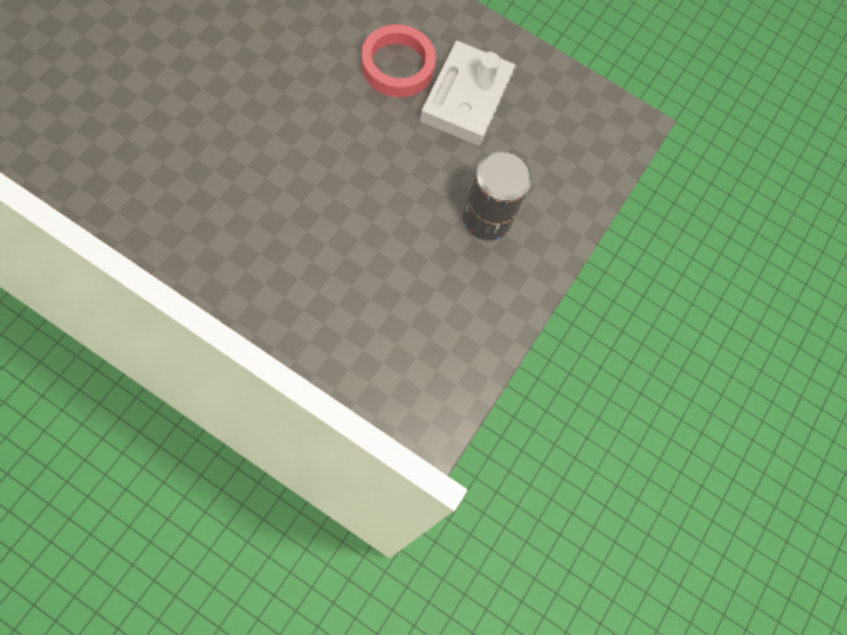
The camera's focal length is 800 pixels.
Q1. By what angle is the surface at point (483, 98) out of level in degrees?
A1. 1°

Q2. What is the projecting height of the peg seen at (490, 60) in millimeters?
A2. 49 mm

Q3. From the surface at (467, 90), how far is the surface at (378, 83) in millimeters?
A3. 123 mm

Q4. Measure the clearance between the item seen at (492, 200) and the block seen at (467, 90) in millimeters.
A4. 78 mm

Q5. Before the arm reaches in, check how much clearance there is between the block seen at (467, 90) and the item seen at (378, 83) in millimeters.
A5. 12 mm

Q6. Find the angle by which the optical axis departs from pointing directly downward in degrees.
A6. 20°

